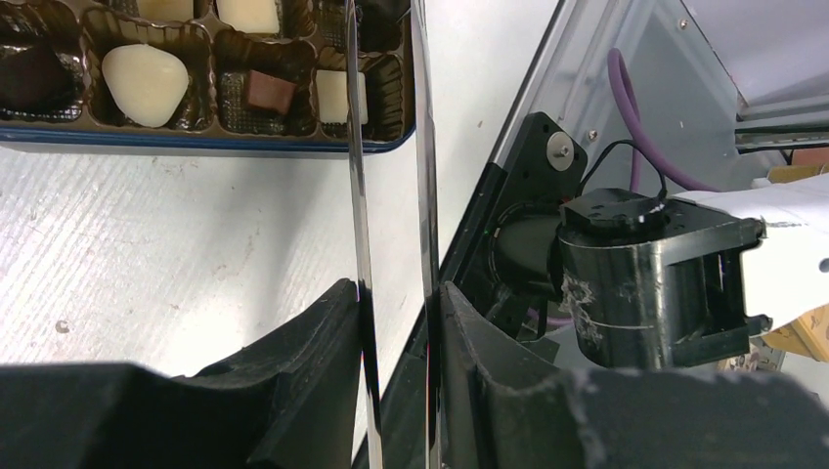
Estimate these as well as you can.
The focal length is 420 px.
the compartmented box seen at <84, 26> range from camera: 0.152 meters
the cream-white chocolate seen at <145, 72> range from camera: 0.180 meters
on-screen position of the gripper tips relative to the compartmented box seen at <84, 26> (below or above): below
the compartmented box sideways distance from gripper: left 0.115 meters
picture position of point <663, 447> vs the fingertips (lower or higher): lower
